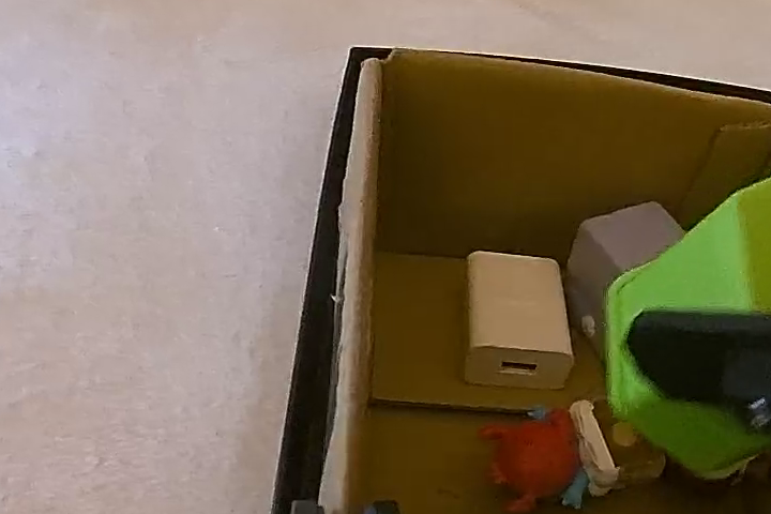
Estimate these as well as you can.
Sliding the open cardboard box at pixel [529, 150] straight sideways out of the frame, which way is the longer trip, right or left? Left
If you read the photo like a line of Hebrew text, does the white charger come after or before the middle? Before
